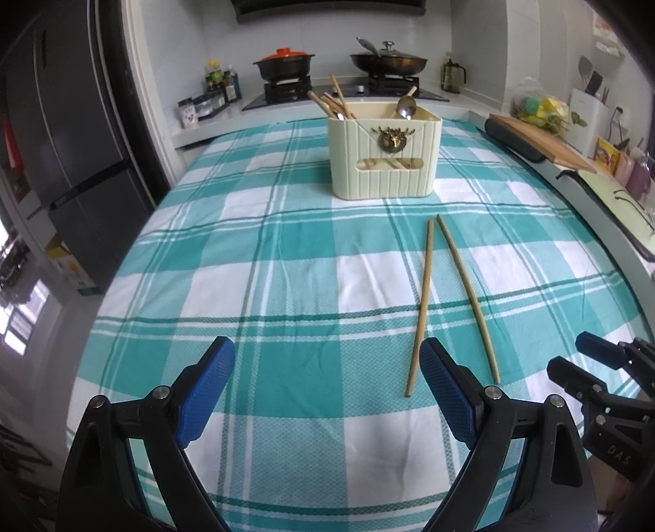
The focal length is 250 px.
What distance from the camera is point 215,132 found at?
2.226ft

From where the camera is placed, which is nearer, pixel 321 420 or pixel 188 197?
pixel 321 420

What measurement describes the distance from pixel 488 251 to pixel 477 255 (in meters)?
0.021

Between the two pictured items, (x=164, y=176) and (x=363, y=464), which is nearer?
(x=363, y=464)

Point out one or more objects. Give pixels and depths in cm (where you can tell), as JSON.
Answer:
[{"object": "cream utensil holder", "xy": [385, 154], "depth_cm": 30.7}, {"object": "metal spoon", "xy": [407, 109], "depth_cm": 33.9}, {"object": "wooden cutting board", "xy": [540, 143]}, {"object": "orange lid", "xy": [284, 53]}, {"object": "dark fridge", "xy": [82, 143]}, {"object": "lidded wok", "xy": [387, 59], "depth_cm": 65.1}]

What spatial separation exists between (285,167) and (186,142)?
51.0 centimetres

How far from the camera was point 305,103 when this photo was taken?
0.676 m

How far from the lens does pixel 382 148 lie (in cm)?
29.9

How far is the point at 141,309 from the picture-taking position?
10.01 inches

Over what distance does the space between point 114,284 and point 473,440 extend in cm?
43.9

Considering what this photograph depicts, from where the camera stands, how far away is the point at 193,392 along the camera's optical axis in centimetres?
7.0

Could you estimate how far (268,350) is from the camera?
21.6 centimetres

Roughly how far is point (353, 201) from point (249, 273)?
0.185 metres

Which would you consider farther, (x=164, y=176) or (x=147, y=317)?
(x=164, y=176)

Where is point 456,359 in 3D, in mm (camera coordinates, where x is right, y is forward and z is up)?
(115, 191, -78)

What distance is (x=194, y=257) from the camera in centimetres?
30.8

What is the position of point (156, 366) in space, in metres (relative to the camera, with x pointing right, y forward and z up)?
(-0.174, 0.204, -0.098)

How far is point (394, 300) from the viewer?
0.238 m
